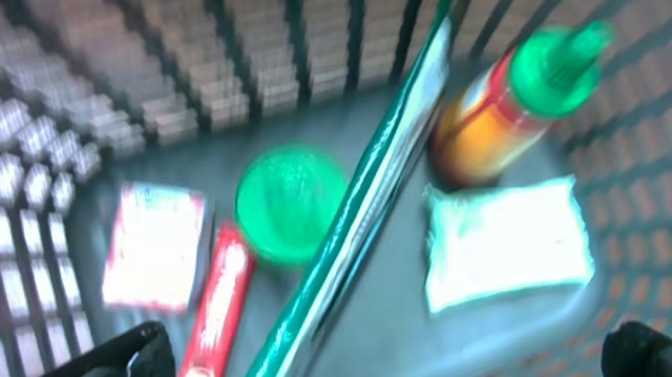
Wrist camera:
If something struck the basket near (158,49) on its left as seen in the photo, would the basket near (158,49) move toward the edge or the middle of the frame? The middle.
If a crop mistakenly cut the bottle near (541,81) out of the photo, which half was kept, right or left? Left.
Say the basket near (158,49) is blown rightward. Does it drift toward the edge or the middle of the image? The middle.
